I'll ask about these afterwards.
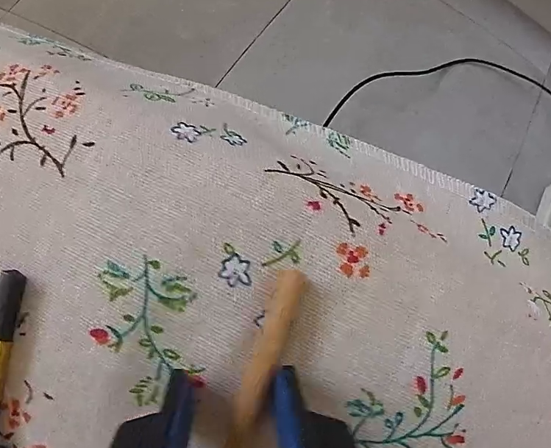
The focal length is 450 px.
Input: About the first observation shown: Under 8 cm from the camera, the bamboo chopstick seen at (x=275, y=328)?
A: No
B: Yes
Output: A
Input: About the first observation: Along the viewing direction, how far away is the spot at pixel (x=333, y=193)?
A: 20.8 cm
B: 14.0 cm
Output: B
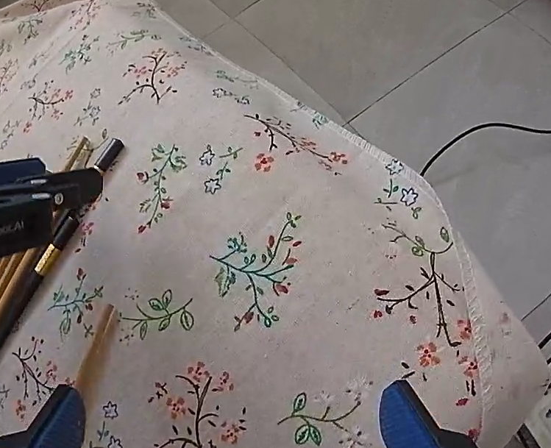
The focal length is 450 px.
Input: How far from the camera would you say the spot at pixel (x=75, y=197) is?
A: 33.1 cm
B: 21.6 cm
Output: B
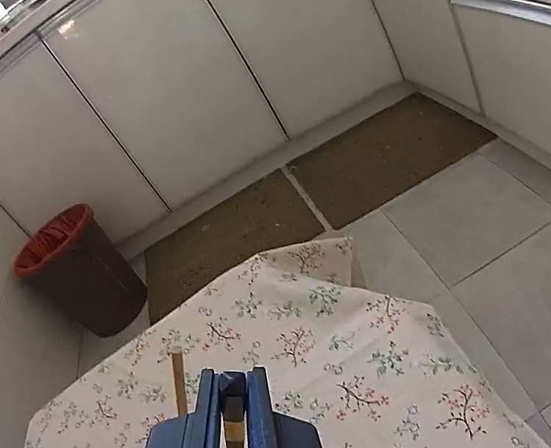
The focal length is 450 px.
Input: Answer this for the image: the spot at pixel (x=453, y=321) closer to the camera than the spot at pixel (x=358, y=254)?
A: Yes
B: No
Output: A
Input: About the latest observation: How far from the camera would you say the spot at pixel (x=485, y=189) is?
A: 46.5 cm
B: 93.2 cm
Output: B
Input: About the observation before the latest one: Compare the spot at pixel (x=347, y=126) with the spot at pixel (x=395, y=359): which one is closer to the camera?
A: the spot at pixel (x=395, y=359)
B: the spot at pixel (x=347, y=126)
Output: A
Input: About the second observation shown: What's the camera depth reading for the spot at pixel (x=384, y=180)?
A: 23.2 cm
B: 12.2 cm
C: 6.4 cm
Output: A
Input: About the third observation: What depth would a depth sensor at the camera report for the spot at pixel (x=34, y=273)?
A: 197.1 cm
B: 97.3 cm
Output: B
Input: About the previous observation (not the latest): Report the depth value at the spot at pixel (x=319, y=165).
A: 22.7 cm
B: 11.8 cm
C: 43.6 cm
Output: A
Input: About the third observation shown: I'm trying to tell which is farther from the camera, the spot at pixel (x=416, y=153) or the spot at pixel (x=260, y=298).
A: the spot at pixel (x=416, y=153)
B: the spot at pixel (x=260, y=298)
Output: A
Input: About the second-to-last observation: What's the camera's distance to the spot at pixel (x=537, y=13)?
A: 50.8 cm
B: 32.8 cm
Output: A
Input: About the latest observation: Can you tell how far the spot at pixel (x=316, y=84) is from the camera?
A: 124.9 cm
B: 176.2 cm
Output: A
